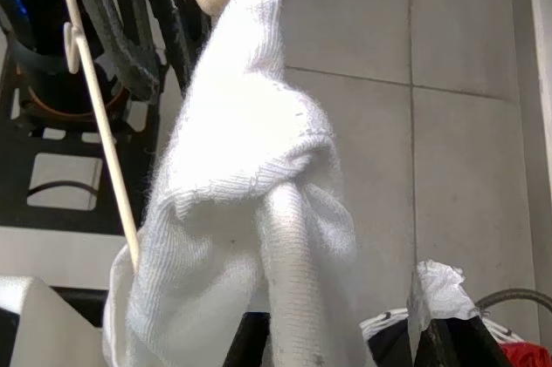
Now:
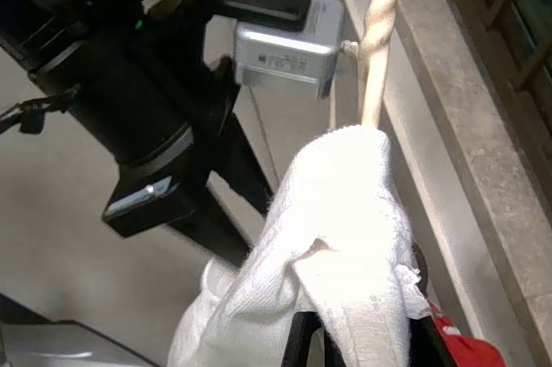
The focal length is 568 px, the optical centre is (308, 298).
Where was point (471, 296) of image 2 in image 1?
out of view
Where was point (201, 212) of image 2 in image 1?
moved
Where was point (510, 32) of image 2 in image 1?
out of view
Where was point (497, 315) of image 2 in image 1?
out of view
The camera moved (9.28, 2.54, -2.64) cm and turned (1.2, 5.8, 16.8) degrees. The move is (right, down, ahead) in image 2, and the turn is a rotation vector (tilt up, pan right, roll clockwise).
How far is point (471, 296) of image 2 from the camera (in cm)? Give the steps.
In image 1: out of view, so can't triangulate
Estimated depth ≈ 102.7 cm
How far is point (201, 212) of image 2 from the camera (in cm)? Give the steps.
In image 1: it moved, so can't triangulate
Estimated depth ≈ 28.6 cm
